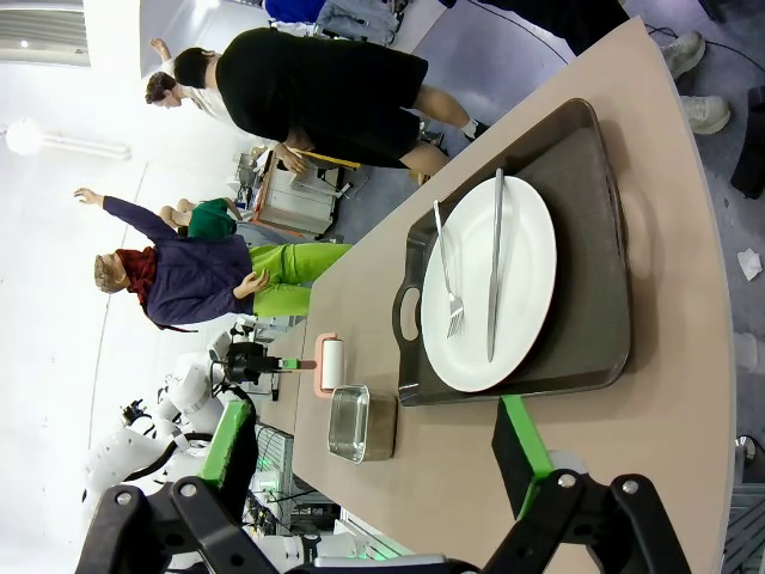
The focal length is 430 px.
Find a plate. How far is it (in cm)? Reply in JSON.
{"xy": [526, 287], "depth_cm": 43.6}
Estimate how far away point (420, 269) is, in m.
0.685
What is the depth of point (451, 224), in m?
0.588
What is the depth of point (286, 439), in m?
2.126
